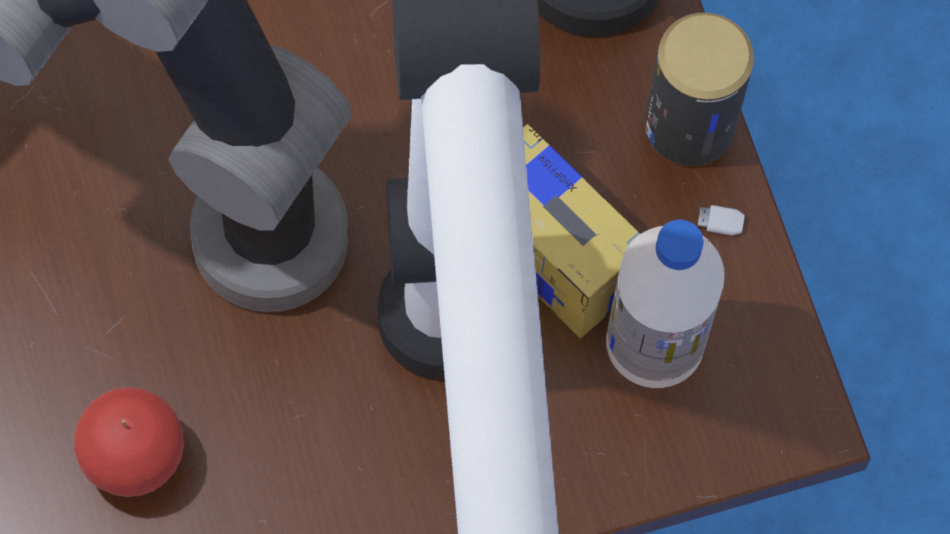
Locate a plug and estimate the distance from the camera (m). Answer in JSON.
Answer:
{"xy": [721, 220], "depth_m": 2.101}

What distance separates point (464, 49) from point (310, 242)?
0.530 meters

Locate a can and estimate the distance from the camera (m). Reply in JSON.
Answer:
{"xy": [698, 88], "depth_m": 2.012}

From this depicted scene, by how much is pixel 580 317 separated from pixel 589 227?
6.5 centimetres

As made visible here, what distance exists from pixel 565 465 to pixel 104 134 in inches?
16.20

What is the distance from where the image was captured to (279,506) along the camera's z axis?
2019mm

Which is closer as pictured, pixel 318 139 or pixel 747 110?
pixel 318 139

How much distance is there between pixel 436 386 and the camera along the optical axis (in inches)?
80.93

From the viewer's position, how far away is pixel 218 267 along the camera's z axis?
2.046m

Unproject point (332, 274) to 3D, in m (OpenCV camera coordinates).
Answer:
(-0.100, 0.005, 2.066)

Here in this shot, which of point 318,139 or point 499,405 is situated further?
point 318,139

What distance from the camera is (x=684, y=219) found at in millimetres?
2108

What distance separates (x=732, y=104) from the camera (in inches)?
80.24

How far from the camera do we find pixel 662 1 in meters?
2.173

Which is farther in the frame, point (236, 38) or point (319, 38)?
point (319, 38)

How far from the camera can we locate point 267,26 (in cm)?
215.6

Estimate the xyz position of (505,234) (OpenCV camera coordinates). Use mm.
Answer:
(16, -17, 1546)

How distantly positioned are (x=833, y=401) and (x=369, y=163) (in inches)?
14.63

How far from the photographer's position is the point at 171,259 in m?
2.085
